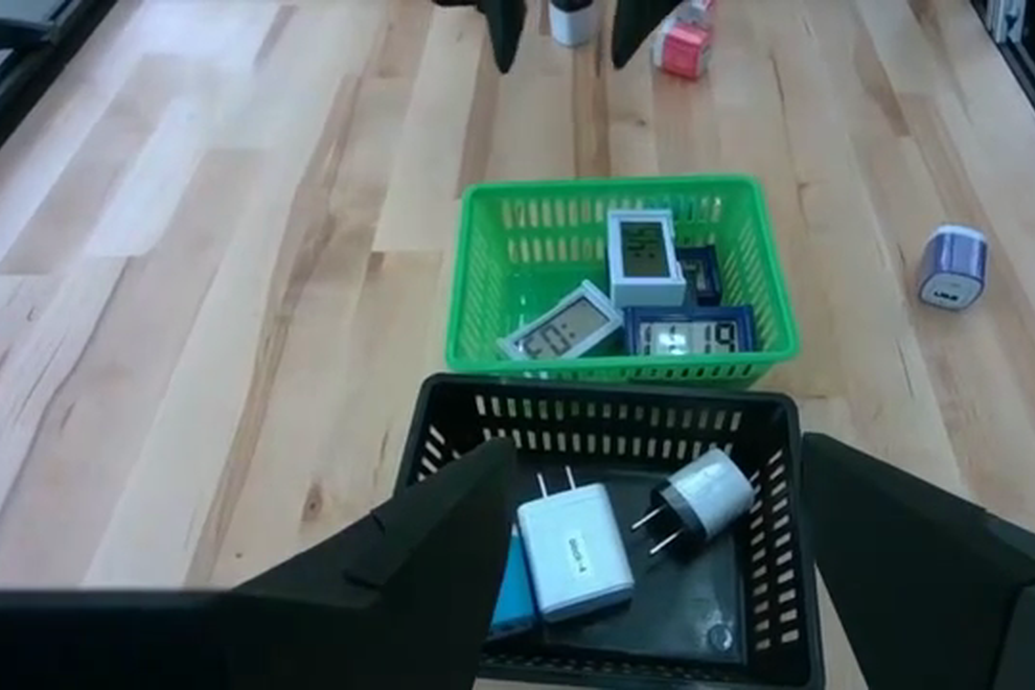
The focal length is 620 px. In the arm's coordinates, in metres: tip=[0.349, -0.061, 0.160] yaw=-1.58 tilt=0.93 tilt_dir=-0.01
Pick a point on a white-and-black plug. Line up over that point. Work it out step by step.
White-and-black plug: pixel (700, 501)
Where the gripper would land: (630, 627)
Error right in the image ≈ 0.029 m
Error up in the image ≈ 0.043 m
Image right, in the arm's axes = (cos(yaw), sin(yaw)) = (cos(-1.58), sin(-1.58)) = (-0.009, -1.000)
Image up, in the arm's axes = (-sin(yaw), cos(yaw)) = (1.000, -0.009)
Move = error right × image right + error up × image up = 0.029 × (-0.009, -1.000) + 0.043 × (1.000, -0.009) = (0.043, -0.029) m
Goal = tip + move = (0.349, -0.061) + (0.043, -0.029) = (0.392, -0.090) m
Distance to move = √(0.043² + (-0.029)²) = 0.052 m
Lined up before moving (within 0.02 m)? 0.052 ≥ 0.02, so no
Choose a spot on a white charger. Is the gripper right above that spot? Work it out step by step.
White charger: pixel (575, 552)
Where the gripper would land: (630, 627)
Error right in the image ≈ -0.022 m
Error up in the image ≈ 0.023 m
Image right, in the arm's axes = (cos(yaw), sin(yaw)) = (cos(-1.58), sin(-1.58)) = (-0.009, -1.000)
Image up, in the arm's axes = (-sin(yaw), cos(yaw)) = (1.000, -0.009)
Move = error right × image right + error up × image up = -0.022 × (-0.009, -1.000) + 0.023 × (1.000, -0.009) = (0.023, 0.022) m
Goal = tip + move = (0.349, -0.061) + (0.023, 0.022) = (0.372, -0.039) m
Distance to move = √(0.023² + 0.022²) = 0.032 m
Lined up (within 0.02 m)? 0.032 ≥ 0.02, so no
